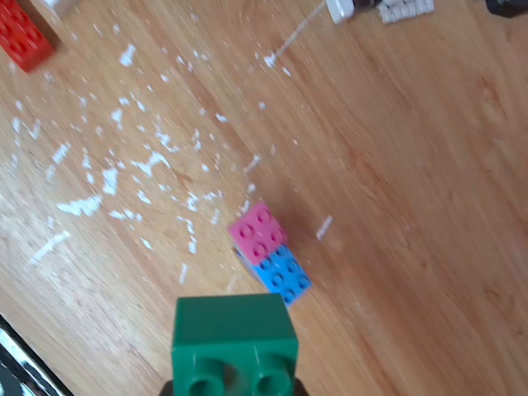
Sorting the green brick @ [234, 348] and the pink brick @ [258, 235] by pixel row counted from the top, smallest first, which ends up first in the list: the pink brick @ [258, 235] or the green brick @ [234, 348]?
Options: the pink brick | the green brick
the pink brick
To make 'the green brick @ [234, 348] is ___ the camera than the pink brick @ [258, 235]' false, which would you put in the blank, farther from or closer to?
Options: farther from | closer to
farther from
